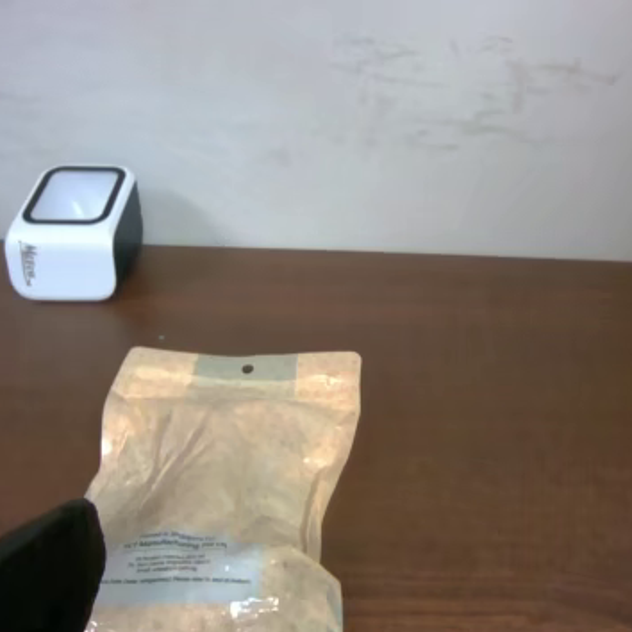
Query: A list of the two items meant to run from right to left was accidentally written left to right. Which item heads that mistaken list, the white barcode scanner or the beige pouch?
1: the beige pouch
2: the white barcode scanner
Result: 2
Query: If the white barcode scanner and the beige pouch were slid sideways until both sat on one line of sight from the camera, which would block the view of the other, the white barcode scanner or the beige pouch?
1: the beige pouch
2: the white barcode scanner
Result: 1
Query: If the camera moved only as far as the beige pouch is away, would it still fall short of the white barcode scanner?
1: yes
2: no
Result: 1
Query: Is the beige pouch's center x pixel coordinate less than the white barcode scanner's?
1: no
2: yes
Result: 1
